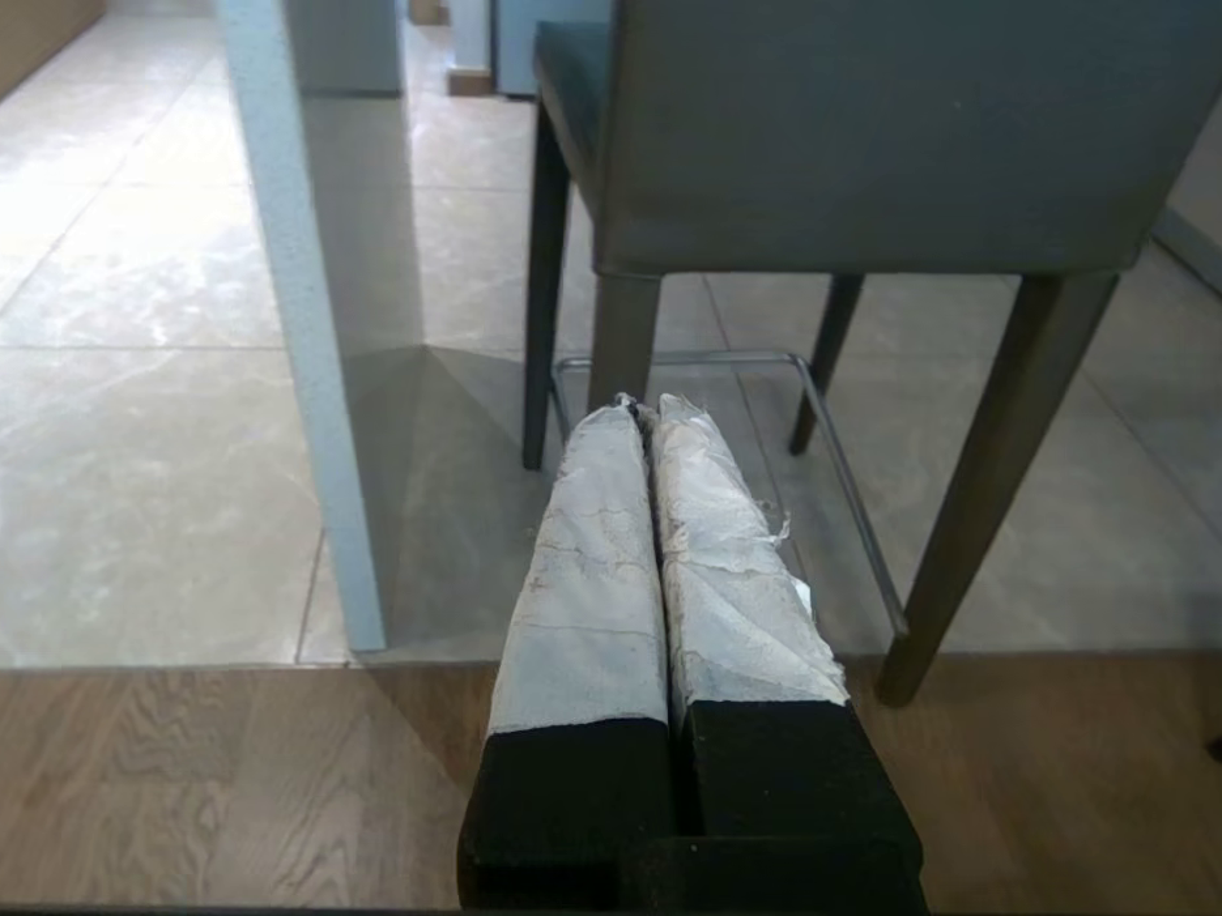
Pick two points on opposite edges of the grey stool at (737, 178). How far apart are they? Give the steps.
Actual size ≈ 50.4 cm
Opposite edges: (538, 78), (1083, 353)
Apparent size = √((1083 − 538)² + (353 − 78)²) = 610 px
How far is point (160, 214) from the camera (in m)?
1.684
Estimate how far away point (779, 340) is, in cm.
147.5
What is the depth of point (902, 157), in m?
0.509
